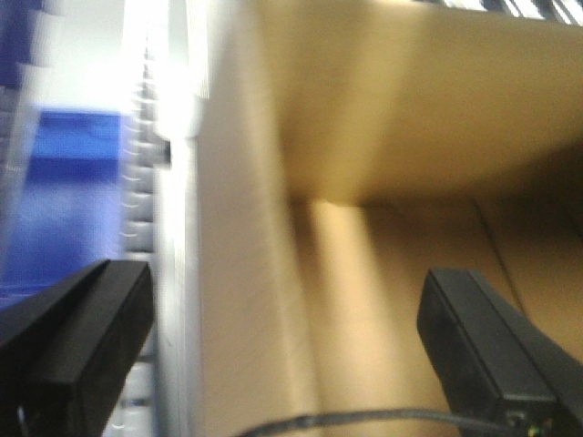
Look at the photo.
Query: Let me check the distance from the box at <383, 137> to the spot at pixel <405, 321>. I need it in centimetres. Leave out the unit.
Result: 16.5
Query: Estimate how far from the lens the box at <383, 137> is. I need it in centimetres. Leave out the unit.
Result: 36.7
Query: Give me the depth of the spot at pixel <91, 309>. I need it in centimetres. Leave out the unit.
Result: 9.5
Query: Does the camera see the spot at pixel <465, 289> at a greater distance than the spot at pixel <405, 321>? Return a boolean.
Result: false
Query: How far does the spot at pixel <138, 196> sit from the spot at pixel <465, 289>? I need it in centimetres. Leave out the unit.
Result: 41.5
